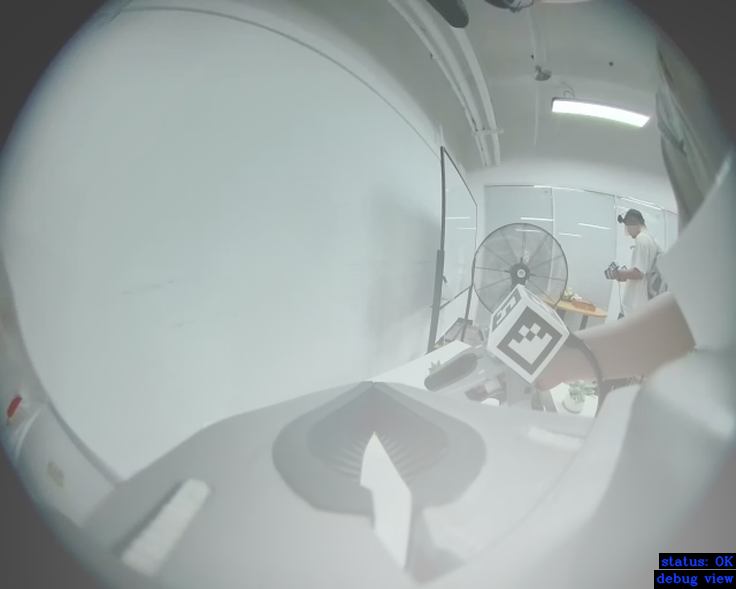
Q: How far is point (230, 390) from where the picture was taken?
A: That's 443 mm.
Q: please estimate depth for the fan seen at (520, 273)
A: The depth is 1063 mm.
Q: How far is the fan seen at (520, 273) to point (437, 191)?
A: 1009 mm or so.
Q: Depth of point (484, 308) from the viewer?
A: Roughly 2559 mm from the viewpoint.
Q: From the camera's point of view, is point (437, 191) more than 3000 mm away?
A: No
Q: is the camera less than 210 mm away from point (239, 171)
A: No
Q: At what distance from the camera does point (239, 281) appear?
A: About 447 mm.
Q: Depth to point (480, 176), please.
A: 2139 mm, roughly.
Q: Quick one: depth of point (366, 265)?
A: I'd estimate 854 mm.
